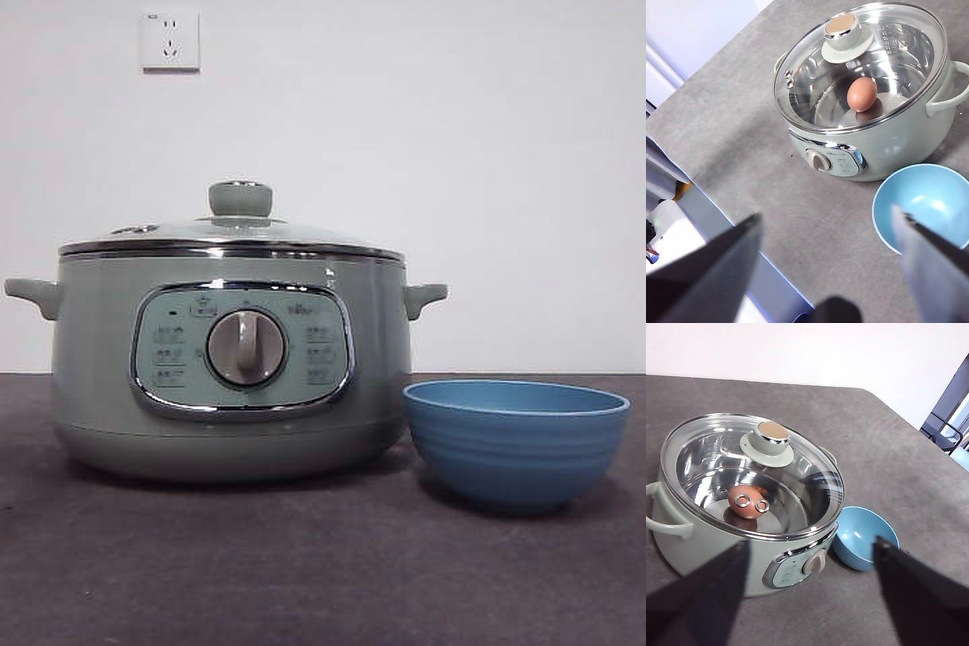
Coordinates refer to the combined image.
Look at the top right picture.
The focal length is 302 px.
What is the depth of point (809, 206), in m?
0.476
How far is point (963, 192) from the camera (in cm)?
35.3
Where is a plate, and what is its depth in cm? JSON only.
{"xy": [927, 205], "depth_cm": 39.9}
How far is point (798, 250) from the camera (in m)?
0.442
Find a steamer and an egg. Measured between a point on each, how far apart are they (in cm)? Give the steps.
Steamer: at (892, 145), depth ≈ 37.2 cm
Egg: at (862, 92), depth ≈ 44.9 cm
Difference across the image ≈ 8.7 cm
Depth difference = 44.9 - 37.2 = 7.7 cm
Straight-line distance = √(difference across the image² + depth difference²) = √(8.7² + 7.7²) = 11.6 cm
